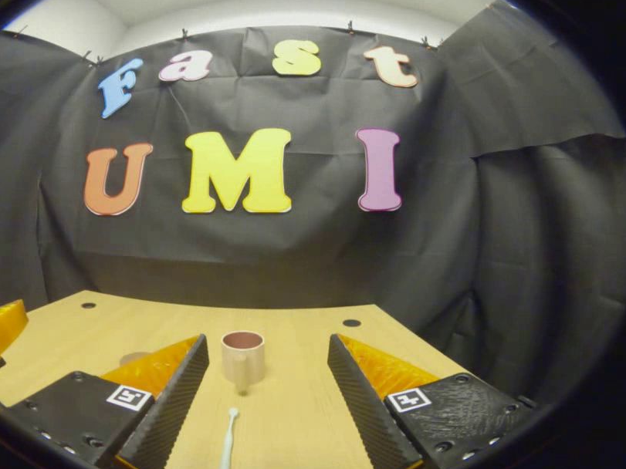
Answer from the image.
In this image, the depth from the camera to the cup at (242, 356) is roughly 34.8 centimeters.
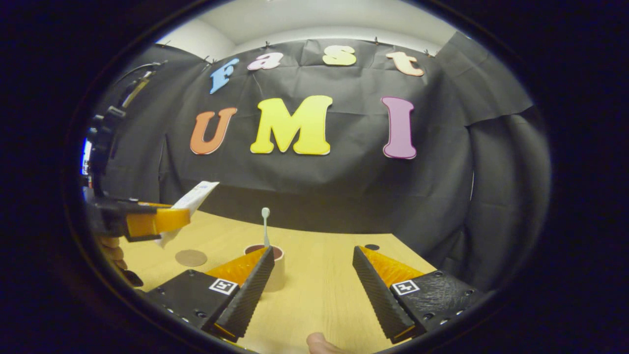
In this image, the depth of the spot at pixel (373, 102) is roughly 59.7 centimeters.
